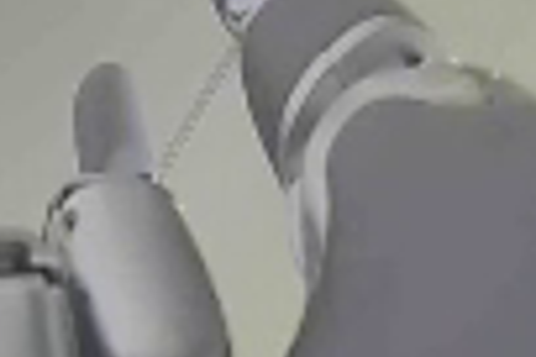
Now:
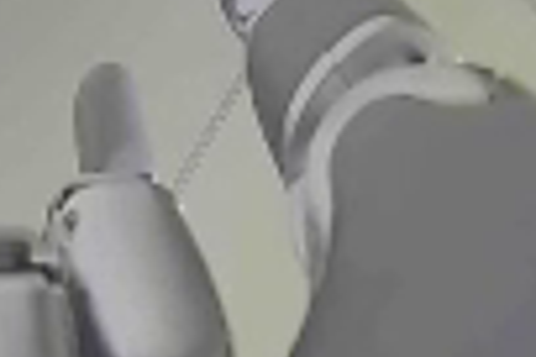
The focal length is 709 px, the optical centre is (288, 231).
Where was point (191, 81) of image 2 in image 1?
[191, 35]
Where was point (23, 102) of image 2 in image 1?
[23, 57]
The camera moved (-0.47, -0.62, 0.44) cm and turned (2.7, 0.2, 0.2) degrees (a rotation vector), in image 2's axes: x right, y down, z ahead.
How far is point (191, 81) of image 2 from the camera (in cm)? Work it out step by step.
Same point in image 1: (191, 35)
Lens distortion: too large to triangulate
Depth ≈ 120.9 cm
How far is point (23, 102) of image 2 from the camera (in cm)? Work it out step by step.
Same point in image 1: (23, 57)
Lens distortion: too large to triangulate
Depth ≈ 111.3 cm
